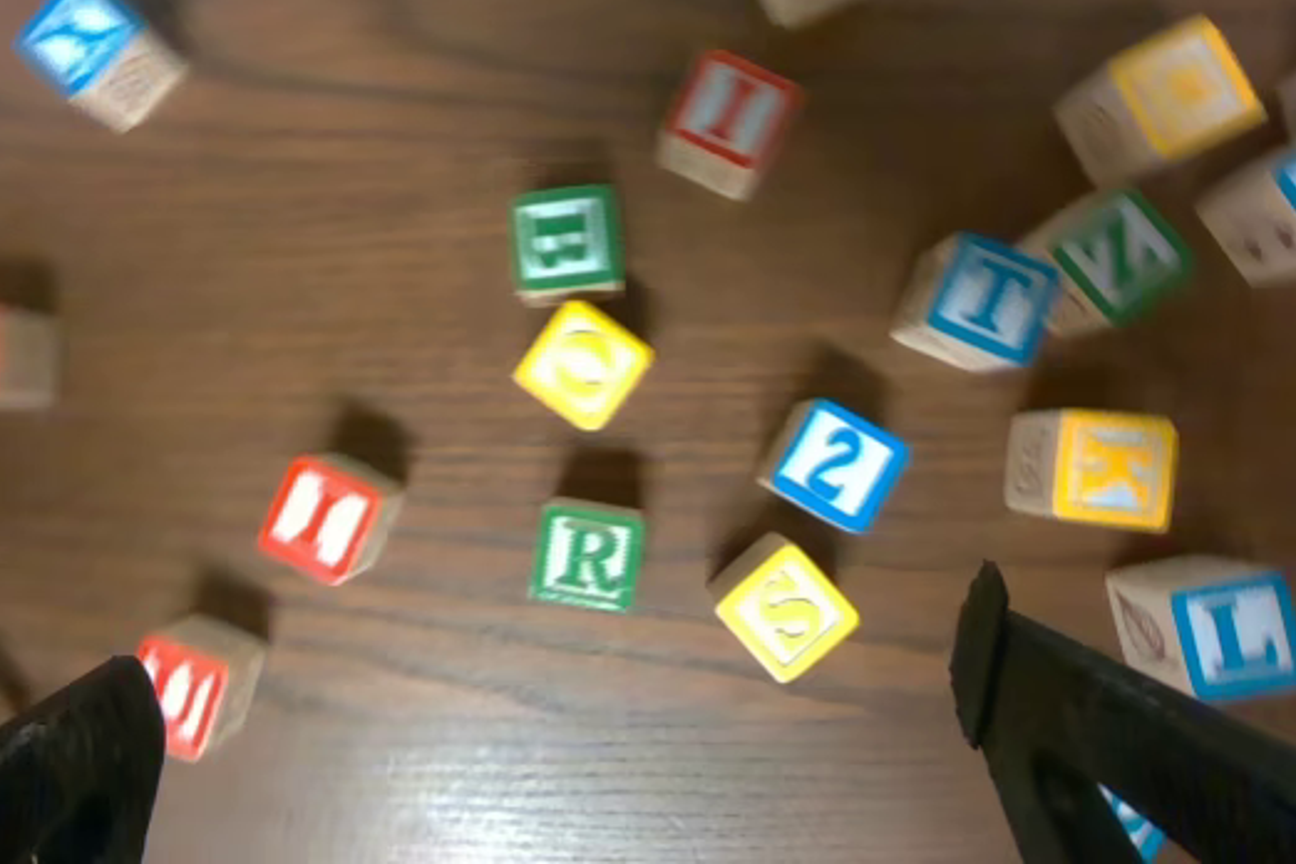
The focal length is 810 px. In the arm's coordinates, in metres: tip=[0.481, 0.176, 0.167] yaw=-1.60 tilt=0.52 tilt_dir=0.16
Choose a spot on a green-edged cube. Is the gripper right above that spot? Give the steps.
Green-edged cube: pixel (592, 532)
Spot straight below the gripper: (590, 573)
Error right in the picture ≈ 0.000 m
Error up in the picture ≈ 0.012 m
Picture right, in the arm's axes = (cos(yaw), sin(yaw)) = (cos(-1.60), sin(-1.60)) = (-0.029, -1.000)
Picture up, in the arm's axes = (-sin(yaw), cos(yaw)) = (1.000, -0.029)
Move = error right × picture right + error up × picture up = 0.000 × (-0.029, -1.000) + 0.012 × (1.000, -0.029) = (0.012, 0.000) m
Target = tip + move = (0.481, 0.176) + (0.012, 0.000) = (0.493, 0.176) m
Length of the move = √(0.012² + 0.000²) = 0.012 m
Lined up (within 0.02 m)? 0.012 < 0.02, so yes
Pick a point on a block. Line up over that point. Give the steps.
Block: pixel (587, 358)
Spot straight below the gripper: (590, 573)
Error right in the picture ≈ -0.002 m
Error up in the picture ≈ 0.063 m
Picture right, in the arm's axes = (cos(yaw), sin(yaw)) = (cos(-1.60), sin(-1.60)) = (-0.029, -1.000)
Picture up, in the arm's axes = (-sin(yaw), cos(yaw)) = (1.000, -0.029)
Move = error right × picture right + error up × picture up = -0.002 × (-0.029, -1.000) + 0.063 × (1.000, -0.029) = (0.063, 0.000) m
Target = tip + move = (0.481, 0.176) + (0.063, 0.000) = (0.544, 0.176) m
Length of the move = √(0.063² + 0.000²) = 0.063 m
Already lined up (within 0.02 m)? 0.063 ≥ 0.02, so no
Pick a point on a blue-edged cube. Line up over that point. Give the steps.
Blue-edged cube: pixel (835, 463)
Spot straight below the gripper: (590, 573)
Error right in the picture ≈ 0.069 m
Error up in the picture ≈ 0.032 m
Picture right, in the arm's axes = (cos(yaw), sin(yaw)) = (cos(-1.60), sin(-1.60)) = (-0.029, -1.000)
Picture up, in the arm's axes = (-sin(yaw), cos(yaw)) = (1.000, -0.029)
Move = error right × picture right + error up × picture up = 0.069 × (-0.029, -1.000) + 0.032 × (1.000, -0.029) = (0.030, -0.070) m
Target = tip + move = (0.481, 0.176) + (0.030, -0.070) = (0.511, 0.106) m
Length of the move = √(0.030² + (-0.070)²) = 0.076 m
Already lined up (within 0.02 m)? 0.076 ≥ 0.02, so no
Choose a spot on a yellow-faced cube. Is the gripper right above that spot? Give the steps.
Yellow-faced cube: pixel (785, 612)
Spot straight below the gripper: (590, 573)
Error right in the picture ≈ 0.055 m
Error up in the picture ≈ -0.010 m
Picture right, in the arm's axes = (cos(yaw), sin(yaw)) = (cos(-1.60), sin(-1.60)) = (-0.029, -1.000)
Picture up, in the arm's axes = (-sin(yaw), cos(yaw)) = (1.000, -0.029)
Move = error right × picture right + error up × picture up = 0.055 × (-0.029, -1.000) + (-0.010) × (1.000, -0.029) = (-0.012, -0.055) m
Target = tip + move = (0.481, 0.176) + (-0.012, -0.055) = (0.469, 0.121) m
Length of the move = √((-0.012)² + (-0.055)²) = 0.056 m
Lined up (within 0.02 m)? 0.056 ≥ 0.02, so no
